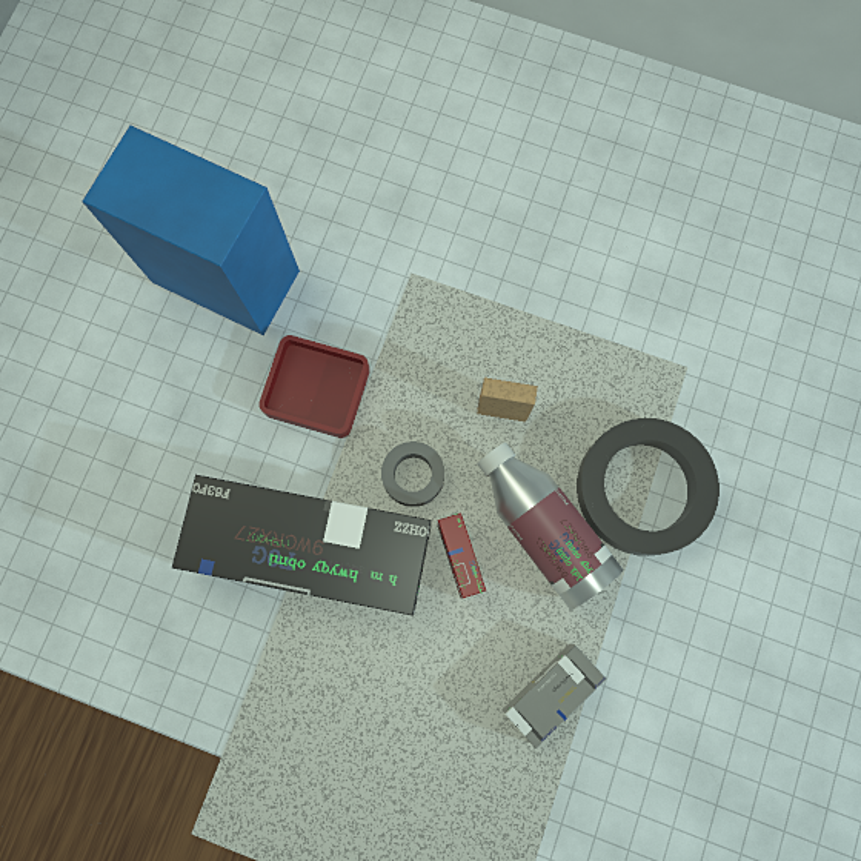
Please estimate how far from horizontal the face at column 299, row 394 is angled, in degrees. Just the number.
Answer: 0
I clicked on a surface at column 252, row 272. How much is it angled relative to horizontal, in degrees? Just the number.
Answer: 90
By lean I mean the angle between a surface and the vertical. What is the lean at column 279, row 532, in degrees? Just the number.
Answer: 90
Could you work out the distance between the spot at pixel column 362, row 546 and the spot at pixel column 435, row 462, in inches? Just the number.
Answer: 4
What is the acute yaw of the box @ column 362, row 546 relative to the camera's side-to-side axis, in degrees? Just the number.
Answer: 11
